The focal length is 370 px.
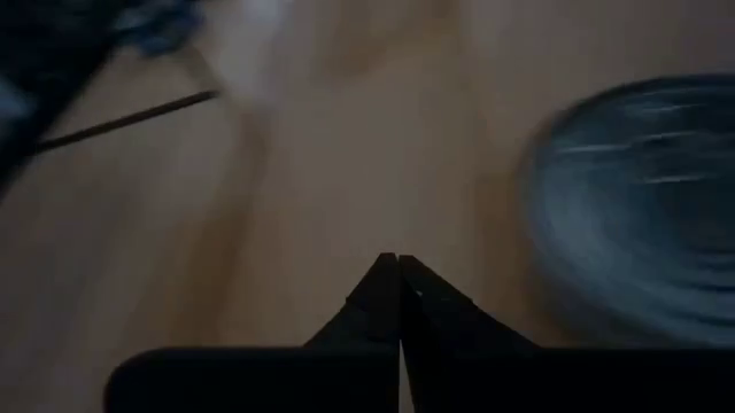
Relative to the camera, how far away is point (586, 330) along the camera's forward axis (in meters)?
0.105

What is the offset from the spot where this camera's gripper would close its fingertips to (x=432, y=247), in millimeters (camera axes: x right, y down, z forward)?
(14, -4, 37)

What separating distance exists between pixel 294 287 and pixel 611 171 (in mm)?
123

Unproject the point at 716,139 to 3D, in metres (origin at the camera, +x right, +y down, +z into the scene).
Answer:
(0.104, -0.021, 0.110)

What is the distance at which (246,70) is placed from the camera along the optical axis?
0.965 ft

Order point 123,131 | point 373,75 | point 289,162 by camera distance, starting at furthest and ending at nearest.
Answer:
point 123,131, point 373,75, point 289,162

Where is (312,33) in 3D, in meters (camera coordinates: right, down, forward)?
(-0.045, -0.139, 0.293)

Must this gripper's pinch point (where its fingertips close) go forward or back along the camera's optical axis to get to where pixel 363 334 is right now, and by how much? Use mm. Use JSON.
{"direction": "back", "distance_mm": 48}

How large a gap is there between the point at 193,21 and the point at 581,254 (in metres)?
0.426

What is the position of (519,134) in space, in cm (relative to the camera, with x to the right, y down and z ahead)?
(6.6, -3.3, 16.4)

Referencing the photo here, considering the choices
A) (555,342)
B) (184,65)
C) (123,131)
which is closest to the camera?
(555,342)

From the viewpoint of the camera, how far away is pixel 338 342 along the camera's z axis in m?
0.059

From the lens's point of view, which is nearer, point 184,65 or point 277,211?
point 277,211

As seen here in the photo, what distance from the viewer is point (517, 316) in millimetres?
121

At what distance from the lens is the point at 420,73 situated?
8.46 inches

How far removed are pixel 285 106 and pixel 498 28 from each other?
0.456 ft

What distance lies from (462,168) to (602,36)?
0.103m

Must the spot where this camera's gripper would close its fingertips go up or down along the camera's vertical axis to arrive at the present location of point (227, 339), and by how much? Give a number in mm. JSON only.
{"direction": "down", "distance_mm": 34}

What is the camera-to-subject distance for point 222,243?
187mm

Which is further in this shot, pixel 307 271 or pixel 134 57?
pixel 134 57

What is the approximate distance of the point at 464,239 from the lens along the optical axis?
0.144 meters

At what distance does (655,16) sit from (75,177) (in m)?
0.390

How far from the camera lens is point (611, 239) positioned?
4.09 inches

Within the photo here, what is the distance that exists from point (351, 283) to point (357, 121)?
0.100 metres

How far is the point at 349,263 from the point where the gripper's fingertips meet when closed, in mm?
49

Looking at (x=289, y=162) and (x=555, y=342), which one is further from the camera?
(x=289, y=162)

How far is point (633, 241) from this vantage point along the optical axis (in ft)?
0.335
